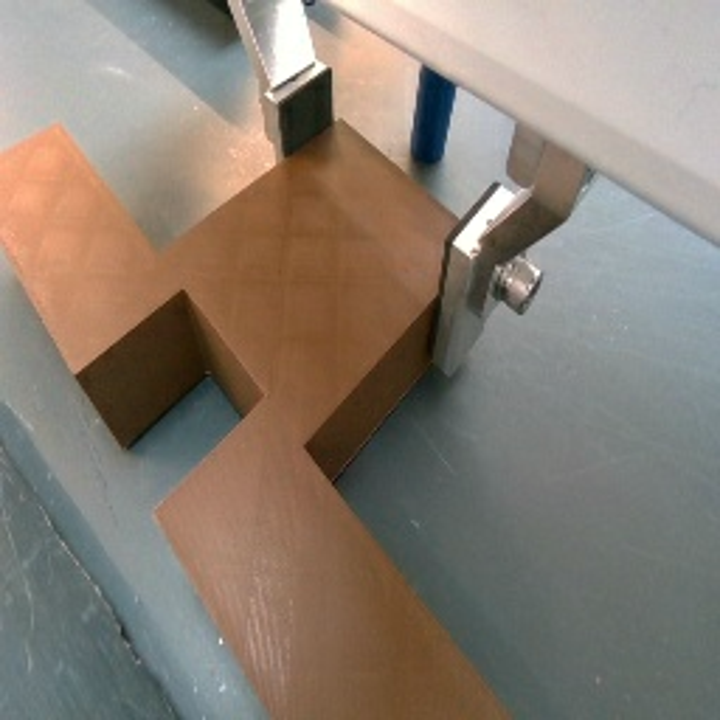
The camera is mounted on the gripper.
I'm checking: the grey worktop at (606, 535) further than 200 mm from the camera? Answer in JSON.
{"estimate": false}
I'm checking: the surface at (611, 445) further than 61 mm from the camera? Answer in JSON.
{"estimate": true}
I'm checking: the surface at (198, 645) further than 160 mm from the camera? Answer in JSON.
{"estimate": false}
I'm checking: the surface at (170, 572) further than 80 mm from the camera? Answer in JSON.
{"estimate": true}
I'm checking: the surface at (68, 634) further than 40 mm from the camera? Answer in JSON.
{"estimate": true}
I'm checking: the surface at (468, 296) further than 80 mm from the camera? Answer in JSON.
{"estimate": true}
